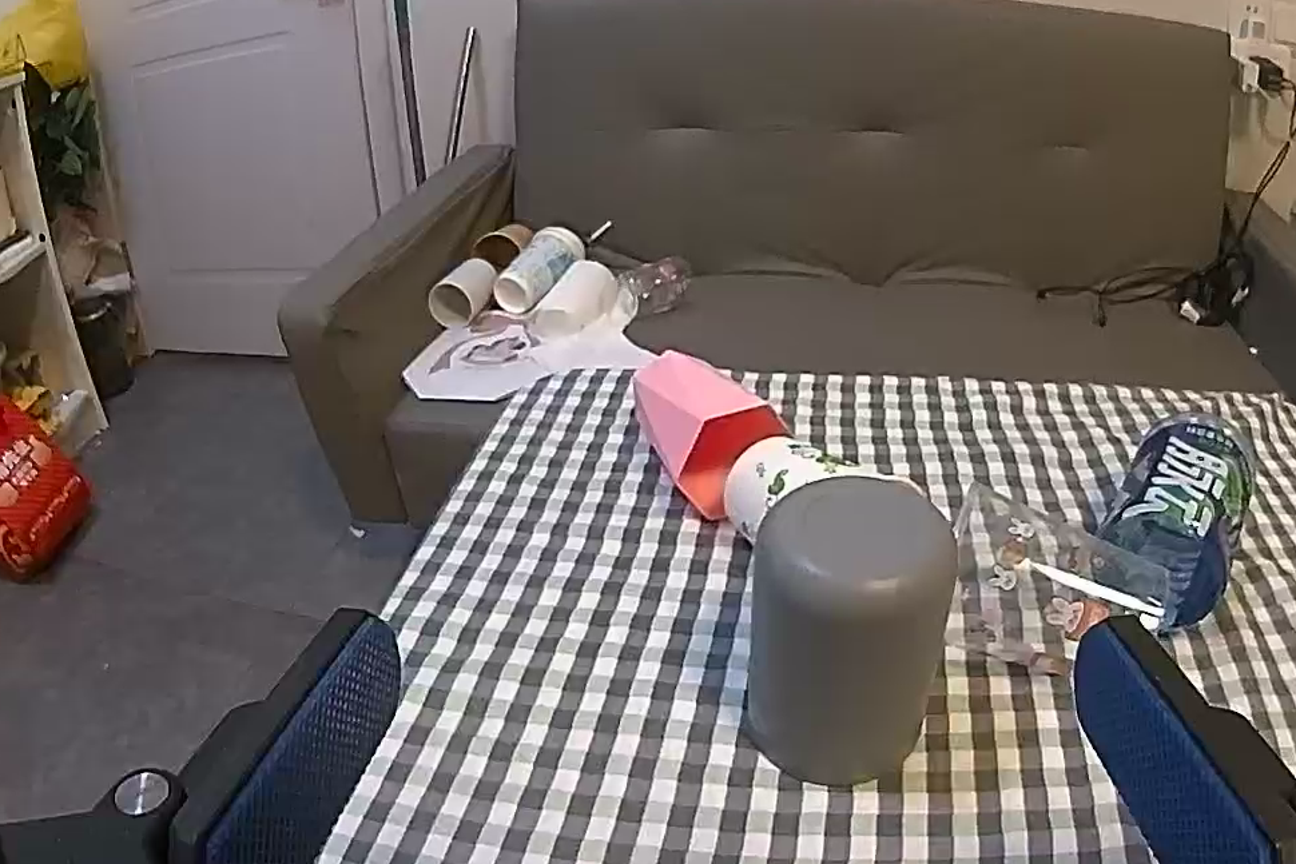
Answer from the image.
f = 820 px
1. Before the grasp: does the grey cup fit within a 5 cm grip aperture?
No.
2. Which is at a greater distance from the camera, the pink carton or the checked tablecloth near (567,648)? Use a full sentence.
Looking at the pink carton and the checked tablecloth, the one further back is the pink carton.
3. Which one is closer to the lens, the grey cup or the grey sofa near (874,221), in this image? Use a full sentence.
The nearer to the camera, of the grey cup and the grey sofa, is the grey cup.
